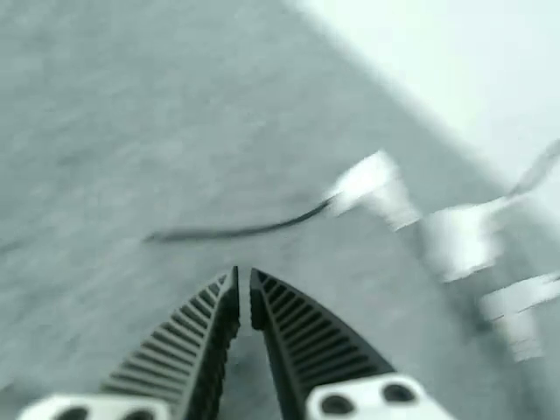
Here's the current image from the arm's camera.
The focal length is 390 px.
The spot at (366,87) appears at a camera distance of 0.398m.
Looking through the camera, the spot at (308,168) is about 0.289m away.
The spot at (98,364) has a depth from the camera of 0.160m.
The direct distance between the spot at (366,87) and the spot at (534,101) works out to 0.176m.
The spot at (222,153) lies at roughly 0.248m from the camera.
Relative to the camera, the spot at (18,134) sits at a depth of 0.183m.
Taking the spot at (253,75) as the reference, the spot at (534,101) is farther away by 0.108m.
